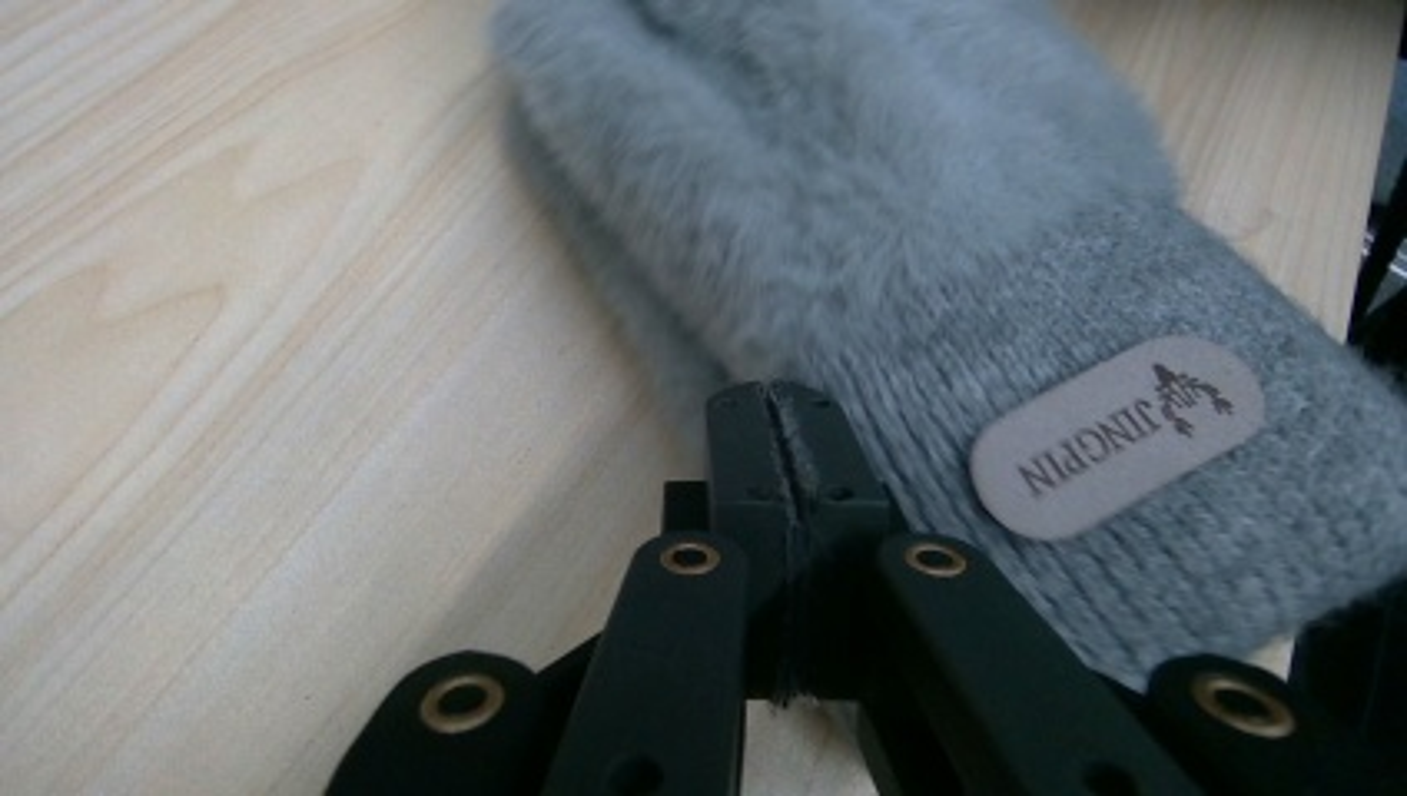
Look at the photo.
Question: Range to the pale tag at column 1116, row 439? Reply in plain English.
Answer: The distance between the lens and the pale tag at column 1116, row 439 is 10.6 centimeters.

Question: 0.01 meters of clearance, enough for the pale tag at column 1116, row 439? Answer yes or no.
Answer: no

